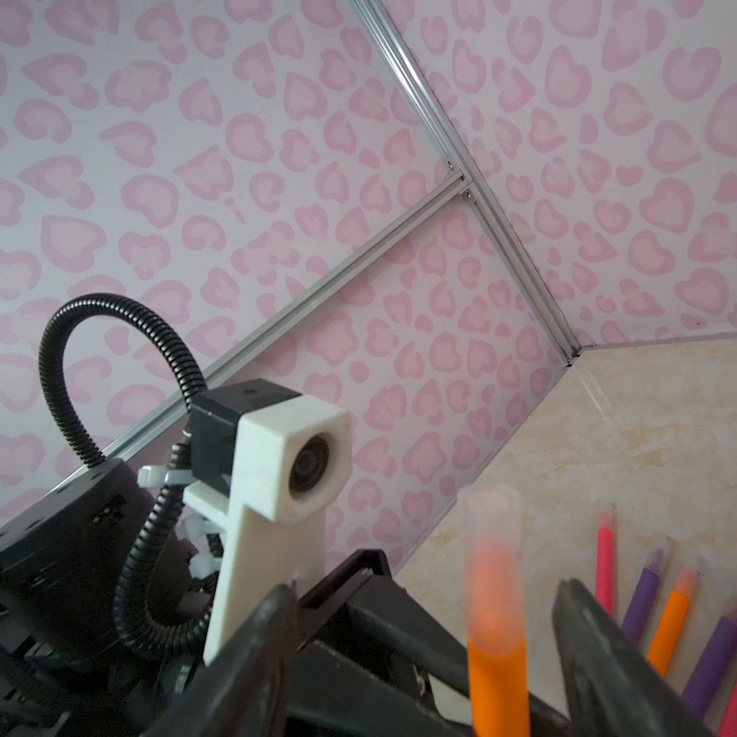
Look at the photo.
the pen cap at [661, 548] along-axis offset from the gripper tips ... 21.7 centimetres
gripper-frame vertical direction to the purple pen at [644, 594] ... down
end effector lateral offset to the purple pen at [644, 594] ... right by 20.2 centimetres
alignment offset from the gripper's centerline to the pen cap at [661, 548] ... right by 23.2 centimetres, down by 23.4 centimetres
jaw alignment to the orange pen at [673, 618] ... right by 21.0 centimetres, down by 23.6 centimetres
